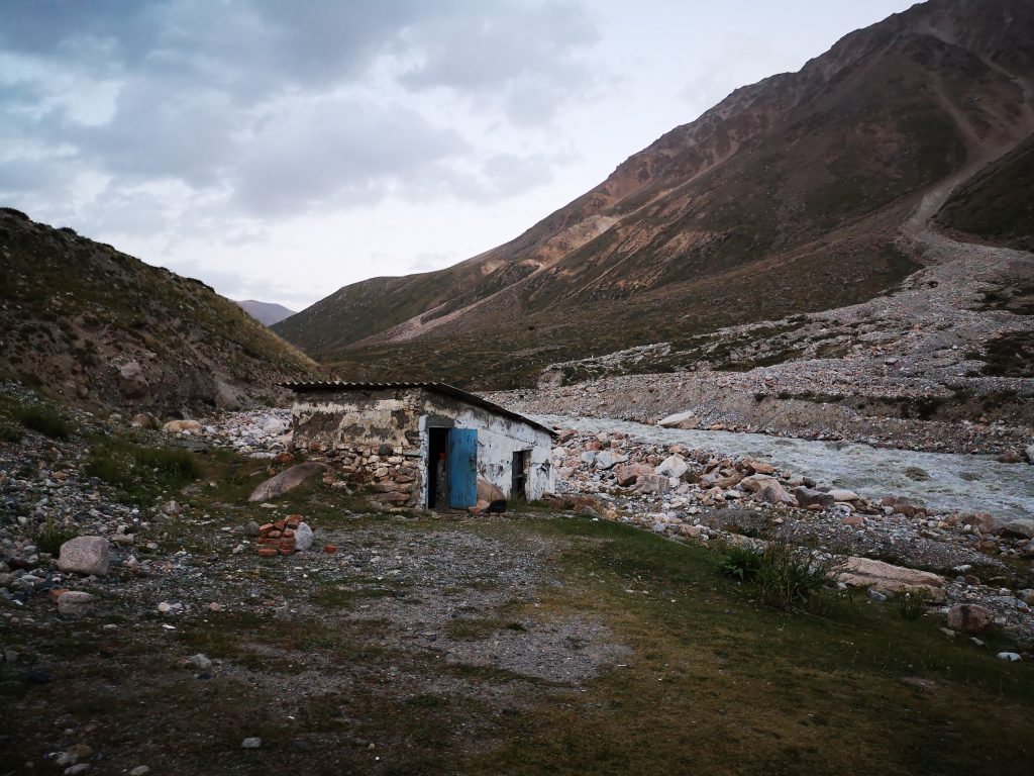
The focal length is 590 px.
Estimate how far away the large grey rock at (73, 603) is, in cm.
604.3
